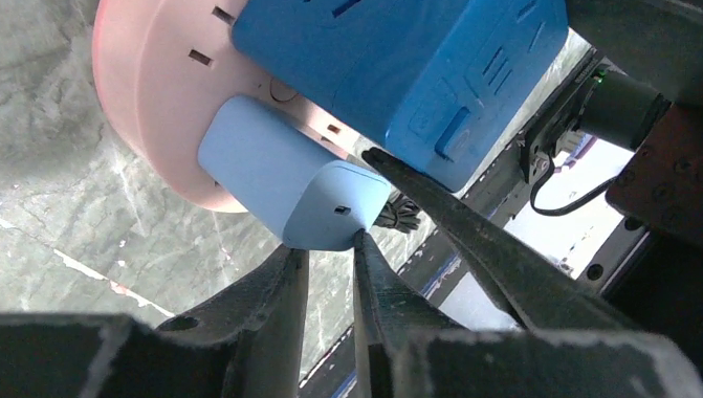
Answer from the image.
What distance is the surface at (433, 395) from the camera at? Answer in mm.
around 33mm
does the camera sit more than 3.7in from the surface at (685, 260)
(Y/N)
Y
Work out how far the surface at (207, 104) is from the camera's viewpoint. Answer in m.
around 0.128m
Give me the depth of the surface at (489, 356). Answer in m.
around 0.033m
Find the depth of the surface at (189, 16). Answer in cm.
around 11.0cm
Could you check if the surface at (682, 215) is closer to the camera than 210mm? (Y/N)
Y
